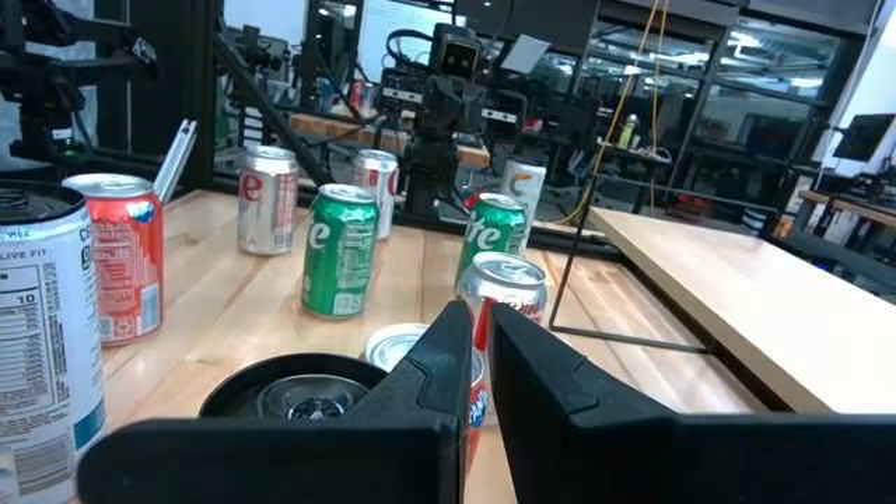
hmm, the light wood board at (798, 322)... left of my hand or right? right
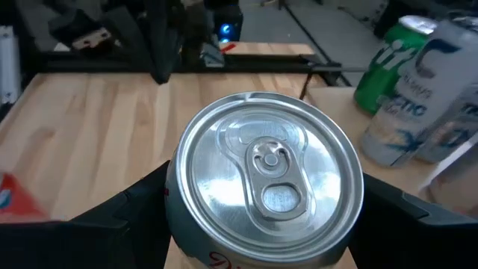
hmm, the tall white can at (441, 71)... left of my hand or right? right
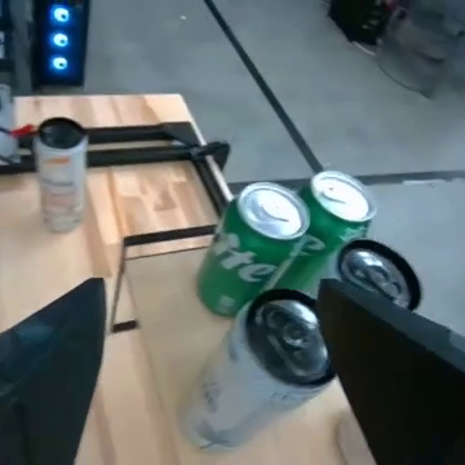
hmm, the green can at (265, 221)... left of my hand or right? right
